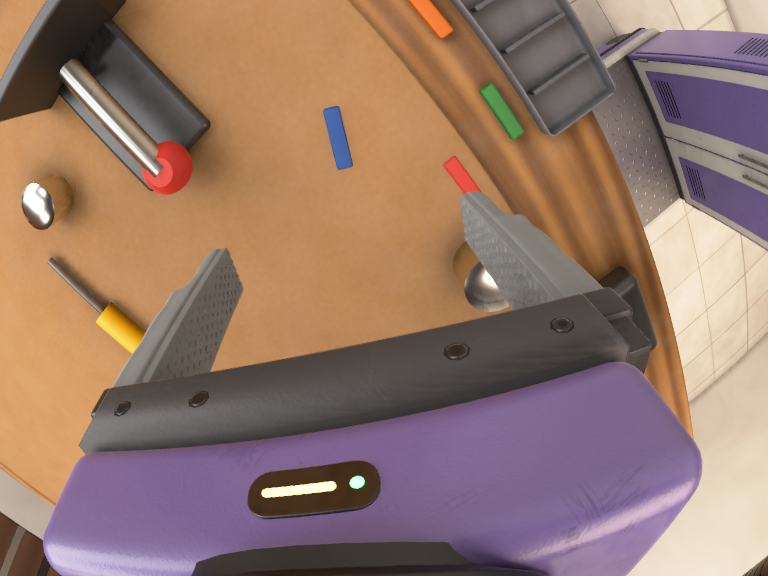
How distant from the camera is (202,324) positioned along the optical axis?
0.139 metres

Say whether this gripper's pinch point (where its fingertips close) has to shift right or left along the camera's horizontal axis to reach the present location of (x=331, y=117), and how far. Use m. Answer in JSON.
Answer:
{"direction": "left", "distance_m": 0.022}

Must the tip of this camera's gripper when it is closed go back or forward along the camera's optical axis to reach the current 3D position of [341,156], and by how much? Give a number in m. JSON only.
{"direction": "forward", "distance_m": 0.111}

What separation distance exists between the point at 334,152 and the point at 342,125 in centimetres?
2.2

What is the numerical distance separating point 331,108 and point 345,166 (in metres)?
0.047

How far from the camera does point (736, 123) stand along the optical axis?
536 mm

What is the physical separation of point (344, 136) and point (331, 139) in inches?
0.40

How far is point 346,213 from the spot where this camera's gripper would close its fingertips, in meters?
0.143

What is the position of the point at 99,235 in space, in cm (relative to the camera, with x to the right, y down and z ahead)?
(-26.5, -4.9, 30.4)

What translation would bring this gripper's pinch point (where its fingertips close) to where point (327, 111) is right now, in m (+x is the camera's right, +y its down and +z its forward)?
(-0.025, -0.111, 0.093)

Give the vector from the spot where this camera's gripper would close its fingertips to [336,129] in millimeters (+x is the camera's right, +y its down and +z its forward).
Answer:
(-18, -99, 101)

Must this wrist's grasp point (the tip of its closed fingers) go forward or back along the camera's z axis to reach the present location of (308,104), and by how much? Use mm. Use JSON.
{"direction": "forward", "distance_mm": 91}

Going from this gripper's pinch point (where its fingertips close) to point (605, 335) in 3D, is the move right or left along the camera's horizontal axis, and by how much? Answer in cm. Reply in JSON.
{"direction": "right", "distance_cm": 5.7}

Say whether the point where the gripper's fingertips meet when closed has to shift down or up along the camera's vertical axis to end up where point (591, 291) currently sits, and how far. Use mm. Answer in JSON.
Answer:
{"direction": "down", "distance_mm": 22}

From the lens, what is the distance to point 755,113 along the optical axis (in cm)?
46.5

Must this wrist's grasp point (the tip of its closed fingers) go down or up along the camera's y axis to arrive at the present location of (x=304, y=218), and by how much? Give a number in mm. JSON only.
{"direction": "up", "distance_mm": 36}

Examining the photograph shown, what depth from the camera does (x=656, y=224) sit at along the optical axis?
1.230m

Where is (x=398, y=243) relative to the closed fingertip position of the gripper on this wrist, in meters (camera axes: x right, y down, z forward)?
(0.030, -0.017, 0.154)

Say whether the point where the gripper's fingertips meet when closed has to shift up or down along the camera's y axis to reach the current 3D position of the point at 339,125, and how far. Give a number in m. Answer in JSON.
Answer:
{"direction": "up", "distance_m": 0.101}

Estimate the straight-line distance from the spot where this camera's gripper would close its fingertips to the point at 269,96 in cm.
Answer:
16.4
